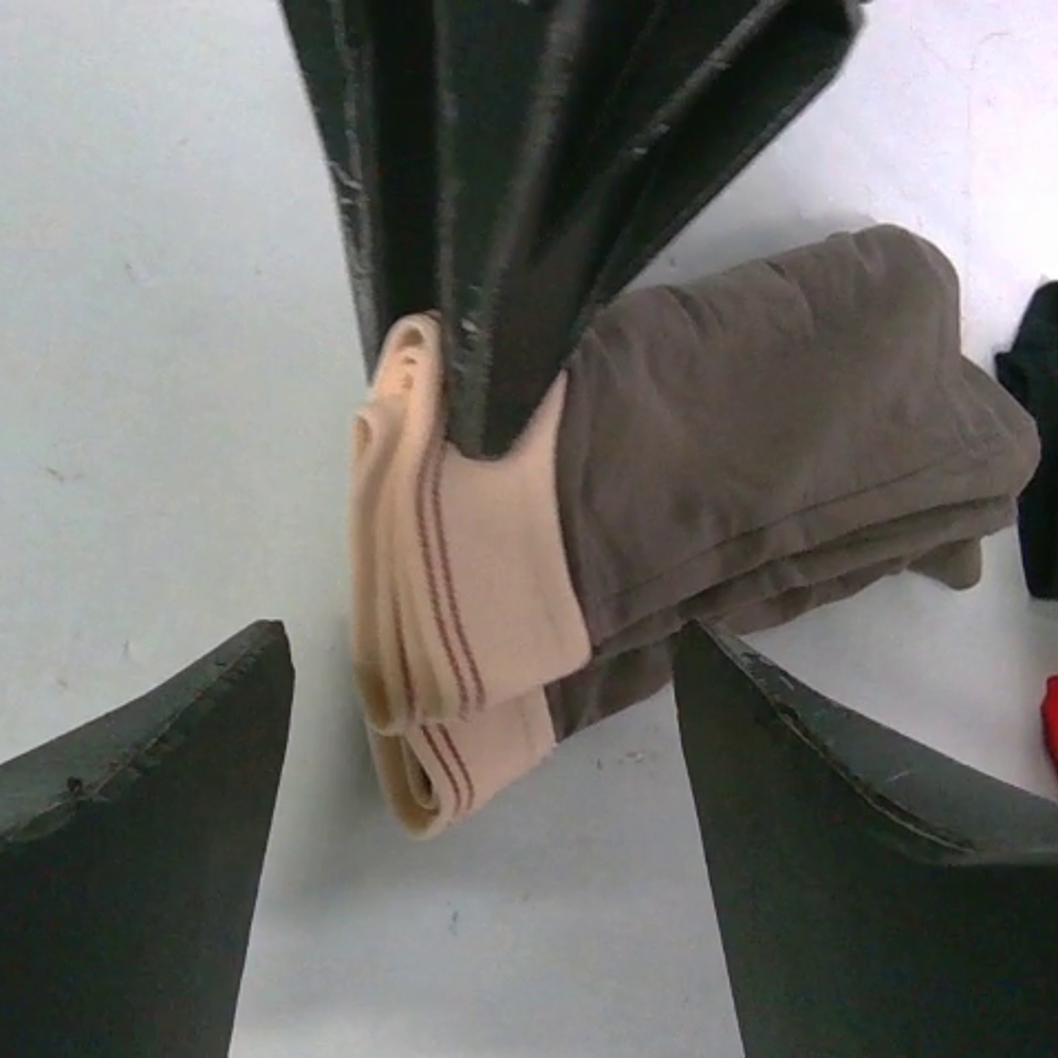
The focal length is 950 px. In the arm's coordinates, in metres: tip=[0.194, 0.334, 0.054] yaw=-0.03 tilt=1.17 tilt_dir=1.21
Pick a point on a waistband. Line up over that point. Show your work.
Waistband: pixel (455, 585)
Spot straight below the gripper: (480, 642)
Error right in the picture: about -0.006 m
Error up in the picture: about 0.008 m
Picture right, in the arm's axes = (cos(yaw), sin(yaw)) = (cos(-0.03), sin(-0.03)) = (1.000, -0.030)
Picture up, in the arm's axes = (-sin(yaw), cos(yaw)) = (0.030, 1.000)
Move = error right * picture right + error up * picture up = -0.006 * (1.000, -0.030) + 0.008 * (0.030, 1.000) = (-0.006, 0.008) m
Goal = tip + move = (0.194, 0.334) + (-0.006, 0.008) = (0.188, 0.342) m
Distance to move = sqrt((-0.006)^2 + 0.008^2) = 0.010 m
Lined up before the move (within 0.02 m)? 0.010 < 0.02, so yes
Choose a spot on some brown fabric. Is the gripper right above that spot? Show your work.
Brown fabric: pixel (787, 433)
Spot straight below the gripper: (480, 642)
Error right in the picture: about 0.100 m
Error up in the picture: about 0.053 m
Picture right, in the arm's axes = (cos(yaw), sin(yaw)) = (cos(-0.03), sin(-0.03)) = (1.000, -0.030)
Picture up, in the arm's axes = (-sin(yaw), cos(yaw)) = (0.030, 1.000)
Move = error right * picture right + error up * picture up = 0.100 * (1.000, -0.030) + 0.053 * (0.030, 1.000) = (0.102, 0.050) m
Goal = tip + move = (0.194, 0.334) + (0.102, 0.050) = (0.296, 0.384) m
Distance to move = sqrt(0.102^2 + 0.050^2) = 0.114 m
Lined up (within 0.02 m)? 0.114 >= 0.02, so no
